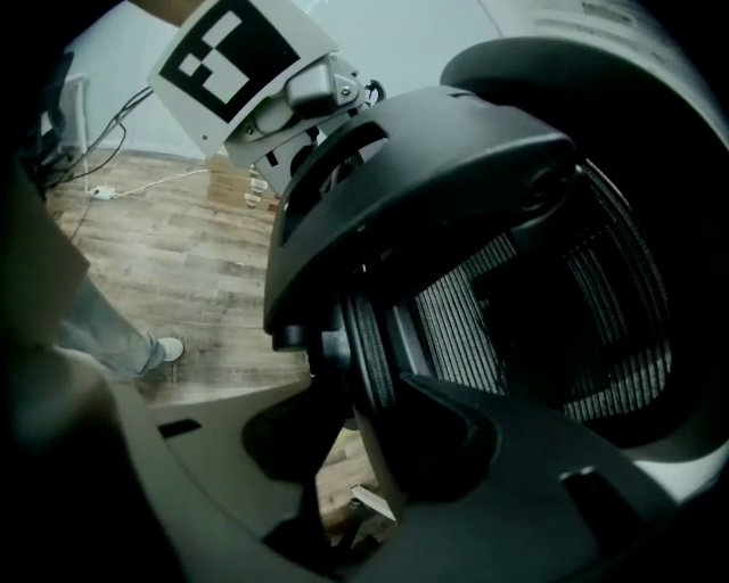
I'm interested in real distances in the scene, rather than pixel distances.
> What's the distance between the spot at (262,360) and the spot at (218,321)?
31.7 centimeters
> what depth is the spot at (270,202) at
113.9 centimeters
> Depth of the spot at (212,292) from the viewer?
76.2 centimeters
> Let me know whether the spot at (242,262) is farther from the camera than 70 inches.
No
